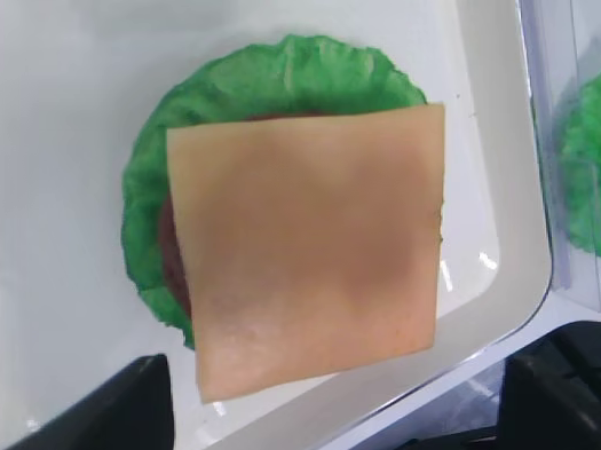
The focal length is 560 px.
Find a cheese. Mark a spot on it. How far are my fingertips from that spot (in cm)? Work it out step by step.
Where the fingertips would meet: pixel (337, 377), depth: about 12.1 cm
Cheese: pixel (307, 216), depth: about 17.1 cm
Ahead = object depth - fingertip depth = 17.1 - 12.1 = 5.0 cm
Right of the fingertips: about -0.9 cm
Down from the fingertips: about -3.8 cm
Total distance = sqrt(ahead^2 + right^2 + down^2) = sqrt(5.0^2 + (-0.9)^2 + (-3.8)^2) = 6.3 cm
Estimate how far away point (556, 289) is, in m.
0.29
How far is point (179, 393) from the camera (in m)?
0.23
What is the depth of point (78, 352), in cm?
20.4
